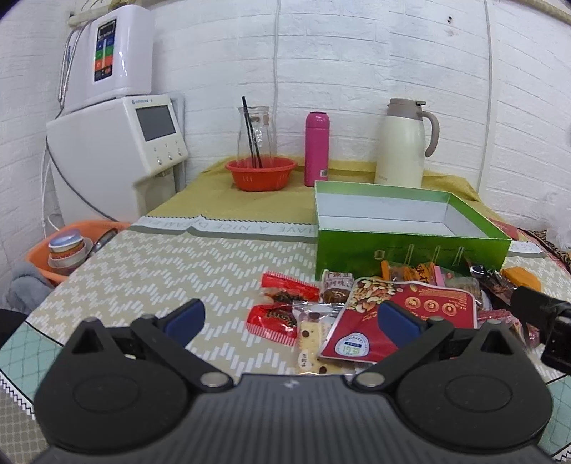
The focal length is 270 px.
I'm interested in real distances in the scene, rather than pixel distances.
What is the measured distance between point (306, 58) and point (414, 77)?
12.43 inches

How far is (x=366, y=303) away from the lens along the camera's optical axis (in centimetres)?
24.1

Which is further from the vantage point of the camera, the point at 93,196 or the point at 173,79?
the point at 173,79

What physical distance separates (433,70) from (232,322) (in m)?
0.81

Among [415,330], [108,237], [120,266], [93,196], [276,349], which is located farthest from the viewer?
[93,196]

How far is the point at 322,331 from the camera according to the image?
223mm

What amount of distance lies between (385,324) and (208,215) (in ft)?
1.45

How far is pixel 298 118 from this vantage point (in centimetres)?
70.8

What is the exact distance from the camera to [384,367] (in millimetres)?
64

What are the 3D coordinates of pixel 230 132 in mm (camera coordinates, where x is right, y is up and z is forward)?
(-193, 316, 741)

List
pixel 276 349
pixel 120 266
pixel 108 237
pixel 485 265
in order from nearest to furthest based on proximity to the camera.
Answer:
pixel 276 349 → pixel 485 265 → pixel 120 266 → pixel 108 237

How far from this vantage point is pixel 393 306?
0.396ft

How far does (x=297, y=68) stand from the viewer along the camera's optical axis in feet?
2.10

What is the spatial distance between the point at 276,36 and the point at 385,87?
0.34 metres

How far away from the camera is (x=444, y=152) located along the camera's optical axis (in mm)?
694

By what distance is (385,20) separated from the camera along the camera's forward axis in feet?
1.76

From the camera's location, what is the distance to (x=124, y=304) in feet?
0.84

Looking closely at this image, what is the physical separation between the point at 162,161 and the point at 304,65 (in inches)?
18.64

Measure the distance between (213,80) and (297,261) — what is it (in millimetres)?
641

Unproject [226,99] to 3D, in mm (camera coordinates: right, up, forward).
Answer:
(-203, 411, 696)

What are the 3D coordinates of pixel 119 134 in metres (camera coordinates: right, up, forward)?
(-0.437, 0.258, 0.522)

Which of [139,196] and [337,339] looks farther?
[139,196]

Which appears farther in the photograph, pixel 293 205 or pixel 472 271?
pixel 293 205
